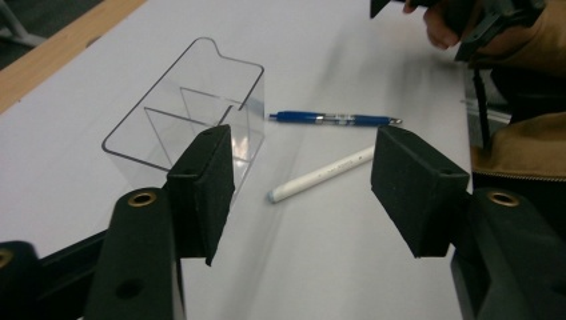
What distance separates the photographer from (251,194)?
0.895ft

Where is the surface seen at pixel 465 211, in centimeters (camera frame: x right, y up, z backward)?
(5.0, -1.4, -7.9)

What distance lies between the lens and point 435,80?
37.6 cm

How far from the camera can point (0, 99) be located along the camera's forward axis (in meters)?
0.36

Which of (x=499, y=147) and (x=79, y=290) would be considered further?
(x=499, y=147)

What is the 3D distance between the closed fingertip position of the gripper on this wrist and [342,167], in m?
0.18

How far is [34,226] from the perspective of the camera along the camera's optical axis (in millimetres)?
248

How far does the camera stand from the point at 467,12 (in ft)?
0.96

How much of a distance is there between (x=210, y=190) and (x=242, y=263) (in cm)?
17.3

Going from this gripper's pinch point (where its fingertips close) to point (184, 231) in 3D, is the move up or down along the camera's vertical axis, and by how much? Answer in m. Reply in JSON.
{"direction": "down", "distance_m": 0.017}

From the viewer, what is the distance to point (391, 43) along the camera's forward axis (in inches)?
16.62

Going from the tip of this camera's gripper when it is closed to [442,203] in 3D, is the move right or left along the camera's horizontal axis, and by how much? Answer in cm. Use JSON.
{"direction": "right", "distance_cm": 3.5}

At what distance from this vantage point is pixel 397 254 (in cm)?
24.3

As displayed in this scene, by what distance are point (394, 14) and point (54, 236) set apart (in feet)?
1.75

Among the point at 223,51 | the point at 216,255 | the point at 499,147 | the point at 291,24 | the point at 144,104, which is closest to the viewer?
the point at 144,104

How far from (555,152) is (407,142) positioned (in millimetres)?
303

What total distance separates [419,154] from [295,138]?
22.8 cm

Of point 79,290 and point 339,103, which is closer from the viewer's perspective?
point 79,290

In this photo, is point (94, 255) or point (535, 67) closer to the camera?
point (94, 255)

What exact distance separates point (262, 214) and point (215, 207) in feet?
0.59

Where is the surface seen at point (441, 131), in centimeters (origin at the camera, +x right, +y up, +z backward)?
(17.8, 3.3, -32.5)

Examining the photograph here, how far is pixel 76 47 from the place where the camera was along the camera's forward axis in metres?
0.43

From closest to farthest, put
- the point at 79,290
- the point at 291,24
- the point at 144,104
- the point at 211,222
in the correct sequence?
1. the point at 79,290
2. the point at 211,222
3. the point at 144,104
4. the point at 291,24

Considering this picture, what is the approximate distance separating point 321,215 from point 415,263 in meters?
0.09

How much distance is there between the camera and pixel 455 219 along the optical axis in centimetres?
8.1

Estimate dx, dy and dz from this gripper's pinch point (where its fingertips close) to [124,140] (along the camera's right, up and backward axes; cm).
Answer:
(-11.4, 1.5, -7.8)

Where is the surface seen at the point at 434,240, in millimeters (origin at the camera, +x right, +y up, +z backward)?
(45, -24, -85)
